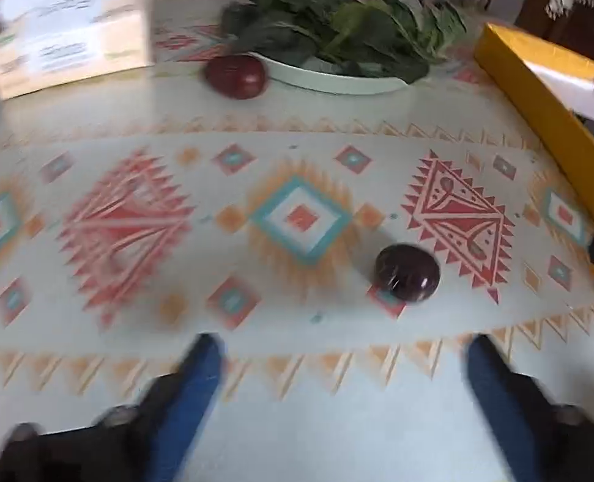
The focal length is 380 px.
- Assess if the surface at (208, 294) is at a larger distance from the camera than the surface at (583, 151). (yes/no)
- no
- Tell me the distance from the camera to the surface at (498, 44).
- 30.1 centimetres
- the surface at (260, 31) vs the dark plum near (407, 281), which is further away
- the surface at (260, 31)
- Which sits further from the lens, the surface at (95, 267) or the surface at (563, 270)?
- the surface at (563, 270)
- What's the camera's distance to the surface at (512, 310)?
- 16.8 centimetres
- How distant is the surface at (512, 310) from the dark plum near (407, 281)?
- 6.8 centimetres
